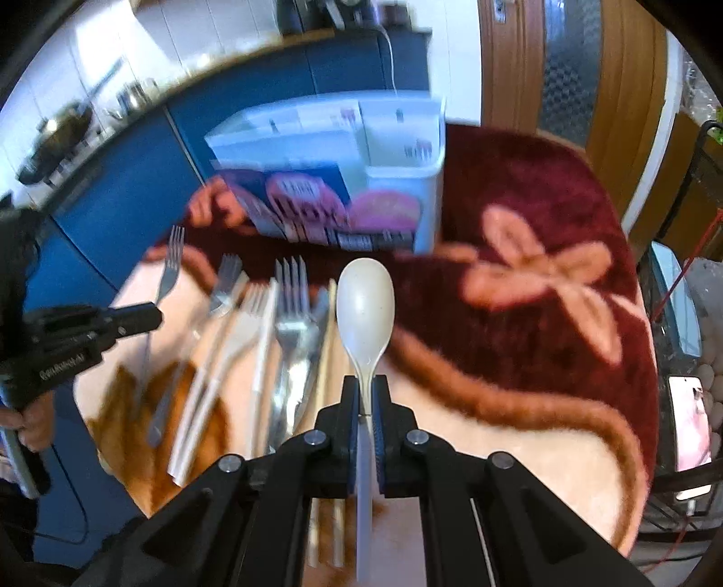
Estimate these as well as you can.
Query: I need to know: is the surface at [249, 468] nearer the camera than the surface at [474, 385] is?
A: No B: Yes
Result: B
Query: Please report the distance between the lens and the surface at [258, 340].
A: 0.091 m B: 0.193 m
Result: B
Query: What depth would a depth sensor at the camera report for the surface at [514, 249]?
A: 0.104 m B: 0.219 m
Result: B
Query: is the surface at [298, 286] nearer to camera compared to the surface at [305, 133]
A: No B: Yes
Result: A
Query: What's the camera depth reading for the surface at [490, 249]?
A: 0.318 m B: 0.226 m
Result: B
